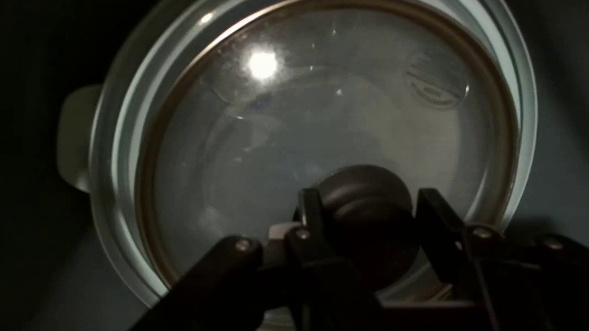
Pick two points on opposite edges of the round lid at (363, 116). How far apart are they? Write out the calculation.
Physical size ≈ 17.7 cm
Opposite edges: (140, 158), (508, 89)
Size in pixels = √((508 − 140)² + (158 − 89)²) = 374 px
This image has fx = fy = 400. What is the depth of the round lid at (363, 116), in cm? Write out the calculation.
Distance from the camera = focal length × physical size ÷ size in pixels = 400 × 17.7 ÷ 374 = 18.9 cm
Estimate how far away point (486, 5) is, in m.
0.19
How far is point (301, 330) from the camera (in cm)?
11.1
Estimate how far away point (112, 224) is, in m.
0.18
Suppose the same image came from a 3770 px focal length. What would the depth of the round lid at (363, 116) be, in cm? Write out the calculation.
Distance from the camera = focal length × physical size ÷ size in pixels = 3770 × 17.7 ÷ 374 = 178.4 cm
